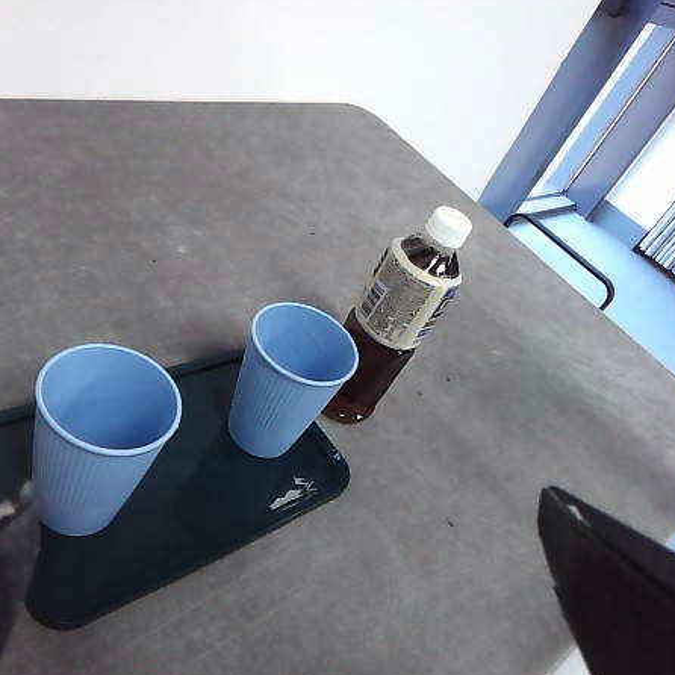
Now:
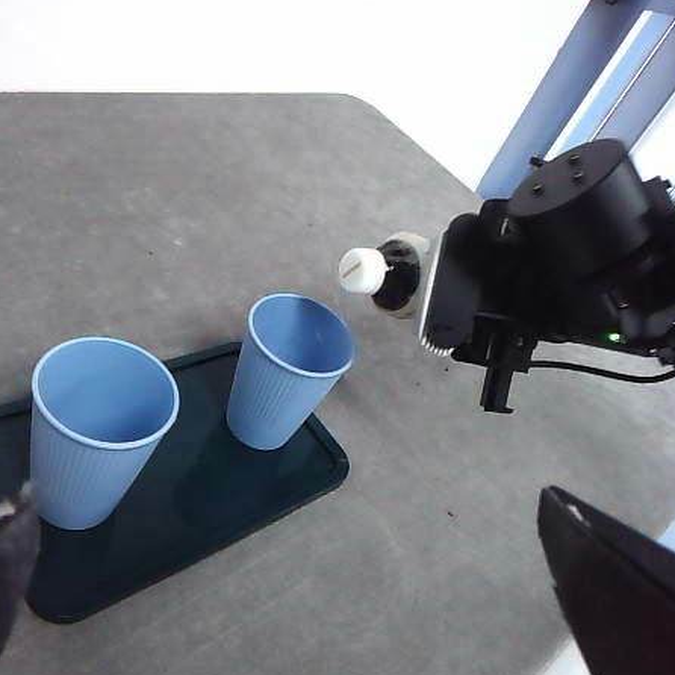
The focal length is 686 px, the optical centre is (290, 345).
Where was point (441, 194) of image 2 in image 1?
[443, 204]
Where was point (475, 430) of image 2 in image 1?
[476, 440]
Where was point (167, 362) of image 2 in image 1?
[169, 369]
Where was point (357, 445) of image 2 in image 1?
[358, 454]
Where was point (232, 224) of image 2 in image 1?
[235, 232]
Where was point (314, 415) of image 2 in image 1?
[315, 424]
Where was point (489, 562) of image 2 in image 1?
[489, 572]
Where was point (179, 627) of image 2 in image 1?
[179, 635]
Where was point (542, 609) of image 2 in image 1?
[543, 621]
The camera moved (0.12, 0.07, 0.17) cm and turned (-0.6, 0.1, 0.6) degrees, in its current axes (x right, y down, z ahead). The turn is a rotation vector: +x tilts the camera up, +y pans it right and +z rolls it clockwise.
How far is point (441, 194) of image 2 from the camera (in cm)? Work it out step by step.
In image 1: (443, 204)
Lens distortion: small
Corrected for the turn = (443, 204) rotated by (0.6, -0.1, -0.6) degrees = (441, 195)
Parallax in y = 195 − 194 = 1 px, too small to triangulate
Depth by eye ≈ 100.6 cm
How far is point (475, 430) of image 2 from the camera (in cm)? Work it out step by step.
In image 1: (476, 440)
Lens distortion: small
Corrected for the turn = (476, 440) rotated by (0.6, -0.1, -0.6) degrees = (475, 431)
Parallax in y = 431 − 430 = 1 px, too small to triangulate
Depth by eye ≈ 65.9 cm
